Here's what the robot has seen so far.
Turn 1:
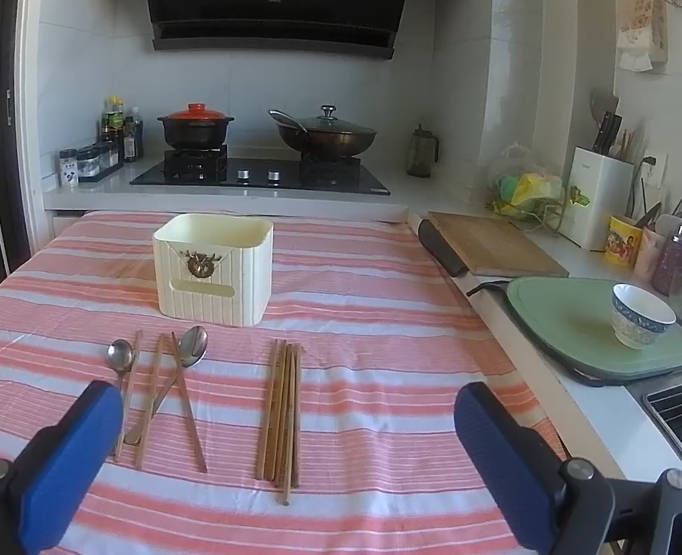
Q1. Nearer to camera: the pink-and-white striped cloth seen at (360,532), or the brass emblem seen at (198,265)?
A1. pink-and-white striped cloth

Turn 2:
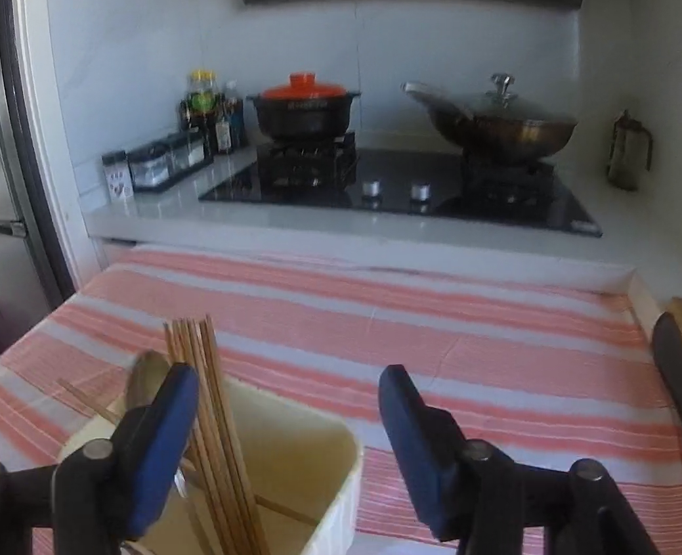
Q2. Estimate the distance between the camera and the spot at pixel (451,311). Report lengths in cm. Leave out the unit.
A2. 51.8

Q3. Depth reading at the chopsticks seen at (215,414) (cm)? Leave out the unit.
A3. 24.1

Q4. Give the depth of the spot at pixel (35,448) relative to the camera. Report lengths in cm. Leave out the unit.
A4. 30.3

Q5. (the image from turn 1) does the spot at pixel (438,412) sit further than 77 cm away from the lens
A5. no

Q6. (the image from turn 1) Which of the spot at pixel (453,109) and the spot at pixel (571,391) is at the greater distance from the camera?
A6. spot at pixel (453,109)

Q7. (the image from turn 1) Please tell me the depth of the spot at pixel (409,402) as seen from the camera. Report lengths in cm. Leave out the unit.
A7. 46.4

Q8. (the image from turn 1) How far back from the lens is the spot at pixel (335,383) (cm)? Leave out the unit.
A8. 48.4

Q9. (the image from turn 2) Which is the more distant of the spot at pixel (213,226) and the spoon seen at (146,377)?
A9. spot at pixel (213,226)

